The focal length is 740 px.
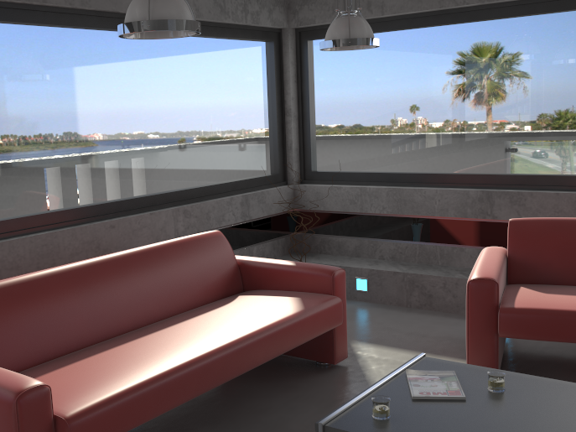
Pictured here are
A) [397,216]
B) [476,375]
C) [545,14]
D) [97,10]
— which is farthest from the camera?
[397,216]

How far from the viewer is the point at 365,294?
6.58 meters

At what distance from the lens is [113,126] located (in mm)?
5502

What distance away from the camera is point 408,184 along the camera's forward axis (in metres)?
6.75

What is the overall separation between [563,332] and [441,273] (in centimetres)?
200

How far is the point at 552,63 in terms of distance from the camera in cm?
601

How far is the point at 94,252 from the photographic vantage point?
521 cm

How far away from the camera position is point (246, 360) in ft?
12.9

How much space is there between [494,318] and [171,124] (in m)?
2.98

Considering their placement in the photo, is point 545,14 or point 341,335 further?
point 545,14

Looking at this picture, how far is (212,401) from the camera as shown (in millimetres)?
4419

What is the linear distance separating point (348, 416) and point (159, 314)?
5.67 feet

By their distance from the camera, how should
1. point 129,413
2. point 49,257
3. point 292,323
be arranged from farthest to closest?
point 49,257 → point 292,323 → point 129,413

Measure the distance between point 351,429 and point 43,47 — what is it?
338 centimetres

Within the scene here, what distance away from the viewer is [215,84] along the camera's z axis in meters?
6.47

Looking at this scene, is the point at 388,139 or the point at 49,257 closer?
the point at 49,257

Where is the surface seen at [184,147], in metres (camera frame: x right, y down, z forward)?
(-0.86, -0.57, 6.18)

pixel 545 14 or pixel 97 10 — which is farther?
pixel 545 14

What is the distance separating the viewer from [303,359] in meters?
5.13

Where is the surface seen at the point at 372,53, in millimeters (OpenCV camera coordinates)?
(764, -1478, 6852)

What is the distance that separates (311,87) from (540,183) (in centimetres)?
232

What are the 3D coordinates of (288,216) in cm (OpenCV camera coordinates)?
(0, 1, 724)

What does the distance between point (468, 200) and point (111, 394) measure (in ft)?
13.1
